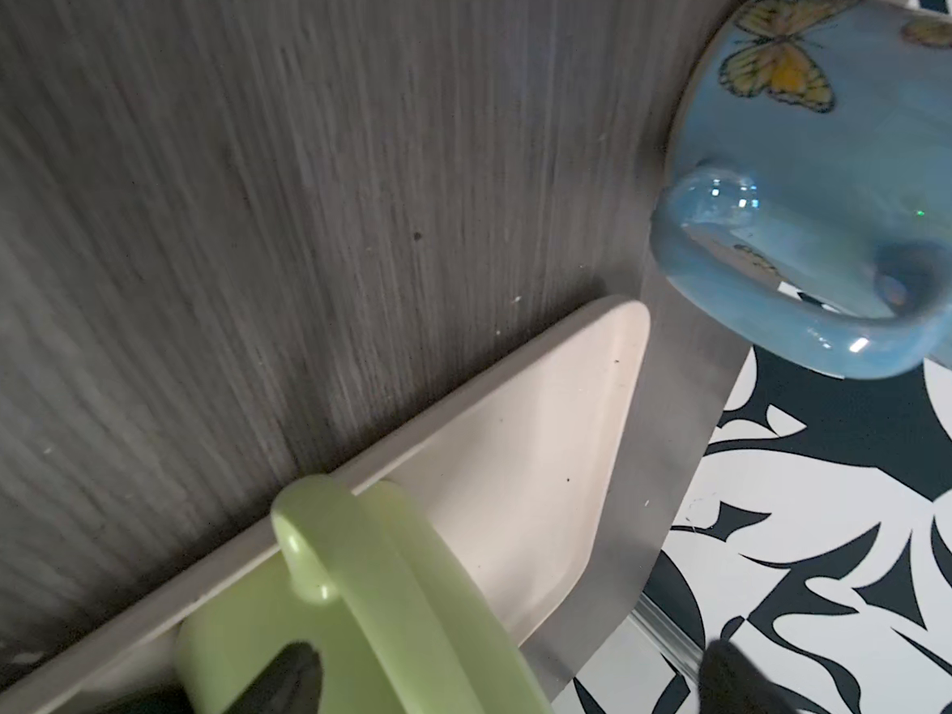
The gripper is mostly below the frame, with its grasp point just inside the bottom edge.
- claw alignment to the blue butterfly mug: right 0.113m, up 0.064m
